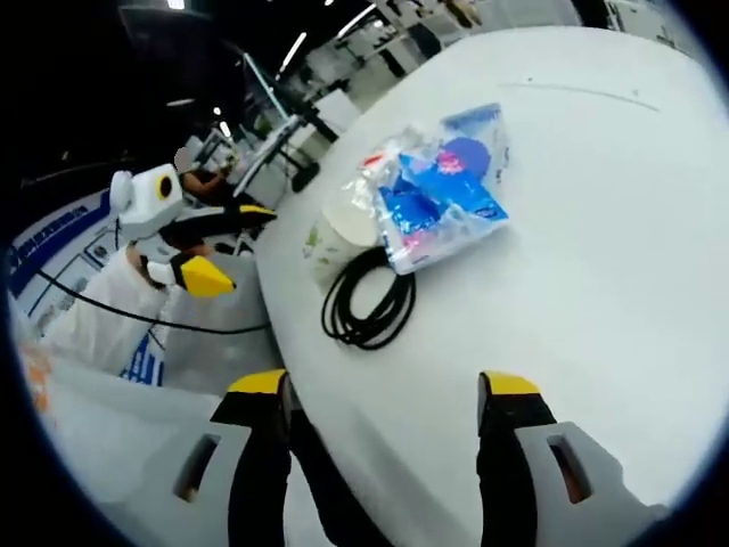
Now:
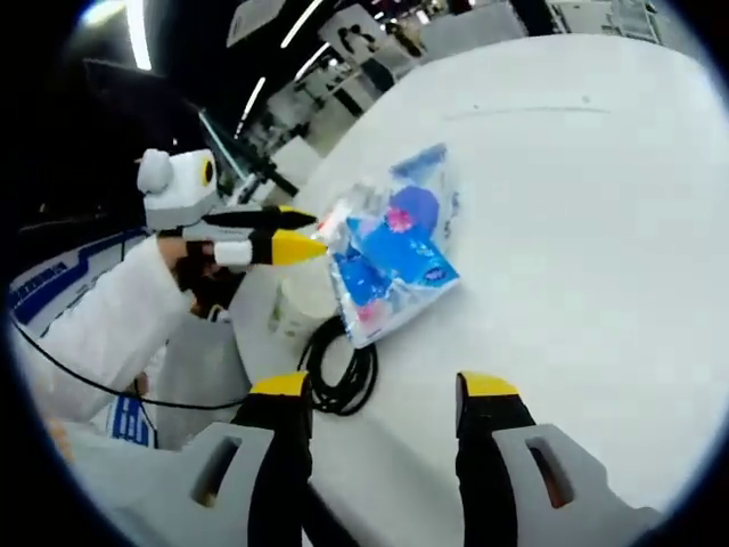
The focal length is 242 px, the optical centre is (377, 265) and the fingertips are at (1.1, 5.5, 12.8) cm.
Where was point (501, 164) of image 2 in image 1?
[551, 131]
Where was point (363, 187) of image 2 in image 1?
[413, 133]
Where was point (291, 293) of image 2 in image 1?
[332, 217]
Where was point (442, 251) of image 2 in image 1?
[493, 194]
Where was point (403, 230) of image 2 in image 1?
[454, 172]
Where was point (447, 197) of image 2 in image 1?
[499, 150]
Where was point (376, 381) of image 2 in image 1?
[412, 313]
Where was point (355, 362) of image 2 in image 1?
[393, 292]
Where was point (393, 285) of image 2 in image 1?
[448, 211]
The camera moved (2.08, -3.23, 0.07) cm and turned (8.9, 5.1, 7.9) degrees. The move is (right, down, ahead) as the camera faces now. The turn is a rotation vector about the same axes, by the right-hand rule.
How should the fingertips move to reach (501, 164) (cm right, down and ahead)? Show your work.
Same point in image 1: (551, 131)
Lens distortion: too large to triangulate
Depth by eye ≈ 23.8 cm
Right of the camera ≈ 14.5 cm
Down from the camera ≈ -11.8 cm
Offset = (right, down, depth) - fingertips = (14.5, -11.8, 23.8) - (1.1, 5.5, 12.8) = (13.4, -17.3, 11.0) cm
Between the fingers? no
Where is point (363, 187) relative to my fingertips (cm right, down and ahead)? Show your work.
Same point in image 1: (413, 133)
Lens distortion: too large to triangulate
Depth by eye ≈ 32.8 cm
Right of the camera ≈ -2.0 cm
Down from the camera ≈ -11.0 cm
Offset = (right, down, depth) - fingertips = (-2.0, -11.0, 32.8) - (1.1, 5.5, 12.8) = (-3.1, -16.5, 20.0) cm
Between the fingers? no
